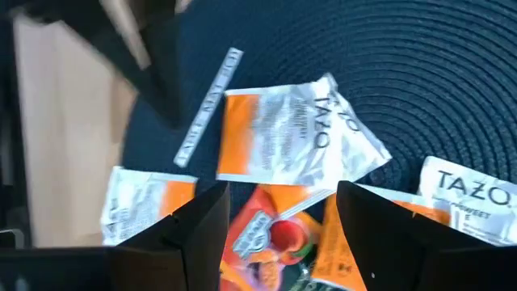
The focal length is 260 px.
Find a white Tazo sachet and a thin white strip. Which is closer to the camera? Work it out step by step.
White Tazo sachet: pixel (296, 140), depth ≈ 16.7 cm
Thin white strip: pixel (232, 59), depth ≈ 19.8 cm
Comparison: 16.7 < 19.8
Closer to the camera: white Tazo sachet
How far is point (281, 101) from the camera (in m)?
0.176
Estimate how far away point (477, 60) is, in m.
0.153
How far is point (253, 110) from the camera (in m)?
0.181
